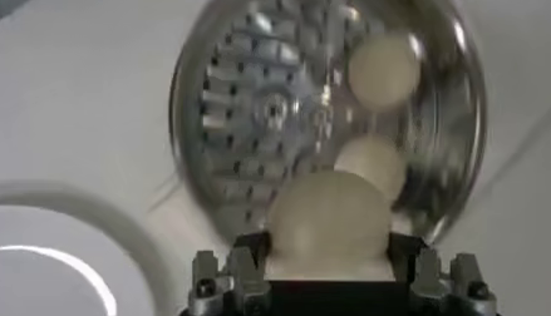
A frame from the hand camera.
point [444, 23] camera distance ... 381 mm
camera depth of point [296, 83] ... 399 mm
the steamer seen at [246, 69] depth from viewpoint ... 386 mm
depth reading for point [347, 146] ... 409 mm
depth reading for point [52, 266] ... 488 mm
